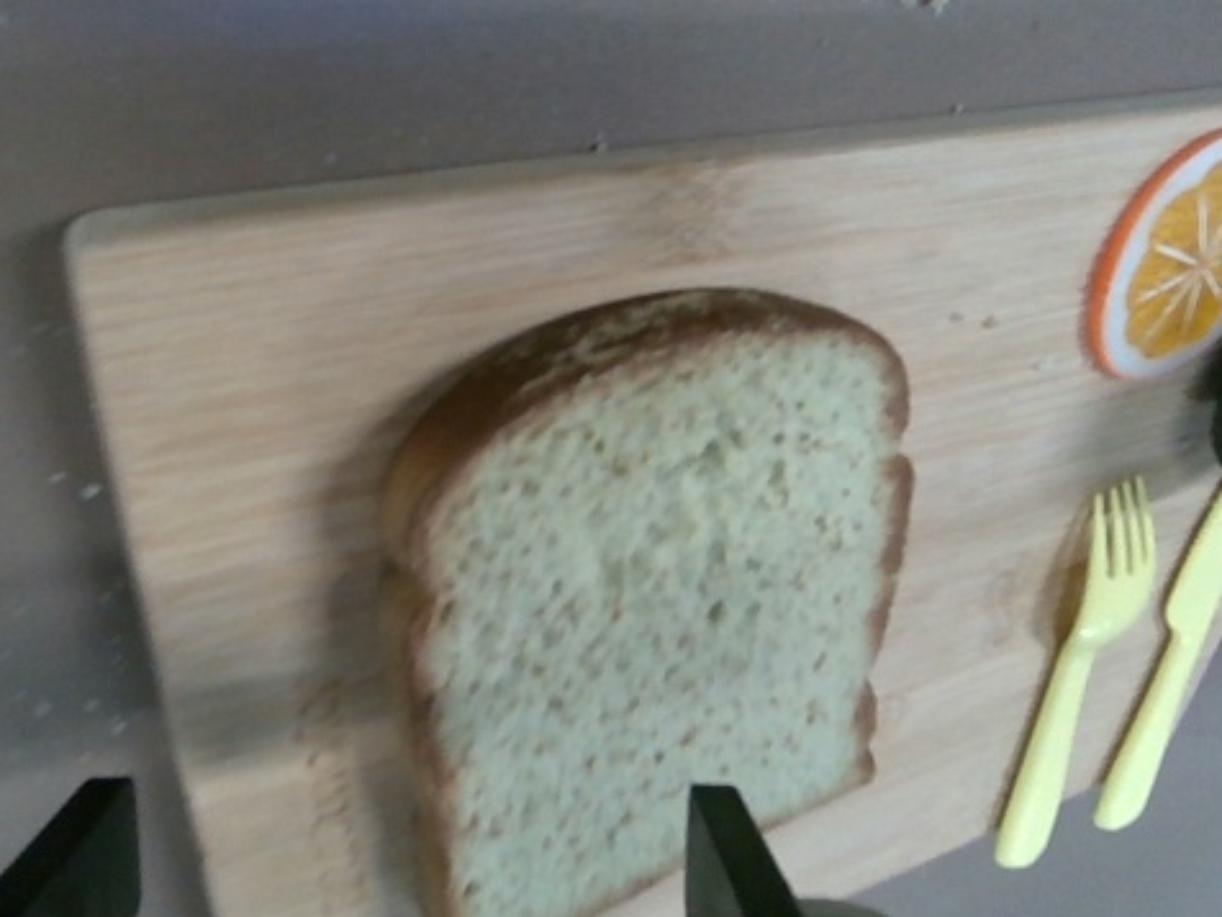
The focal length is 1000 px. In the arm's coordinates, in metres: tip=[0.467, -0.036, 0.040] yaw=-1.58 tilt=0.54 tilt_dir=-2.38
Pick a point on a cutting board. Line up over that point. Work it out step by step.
Cutting board: pixel (270, 332)
Spot straight below the gripper: (363, 691)
Gap right in the image ≈ -0.011 m
Gap up in the image ≈ 0.076 m
Image right, in the arm's axes = (cos(yaw), sin(yaw)) = (cos(-1.58), sin(-1.58)) = (-0.009, -1.000)
Image up, in the arm's axes = (-sin(yaw), cos(yaw)) = (1.000, -0.009)
Move = gap right · image right + gap up · image up = -0.011 · (-0.009, -1.000) + 0.076 · (1.000, -0.009) = (0.076, 0.010) m
New position = tip + move = (0.467, -0.036) + (0.076, 0.010) = (0.543, -0.026) m
Distance to move = √(0.076² + 0.010²) = 0.077 m
Lined up before moving (within 0.02 m)? 0.077 ≥ 0.02, so no
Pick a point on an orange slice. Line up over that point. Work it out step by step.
Orange slice: pixel (1195, 242)
Spot straight below the gripper: (363, 691)
Gap right in the image ≈ 0.191 m
Gap up in the image ≈ 0.067 m
Image right, in the arm's axes = (cos(yaw), sin(yaw)) = (cos(-1.58), sin(-1.58)) = (-0.009, -1.000)
Image up, in the arm's axes = (-sin(yaw), cos(yaw)) = (1.000, -0.009)
Move = gap right · image right + gap up · image up = 0.191 · (-0.009, -1.000) + 0.067 · (1.000, -0.009) = (0.065, -0.192) m
New position = tip + move = (0.467, -0.036) + (0.065, -0.192) = (0.532, -0.228) m
Distance to move = √(0.065² + (-0.192)²) = 0.203 m
Lined up before moving (within 0.02 m)? 0.203 ≥ 0.02, so no
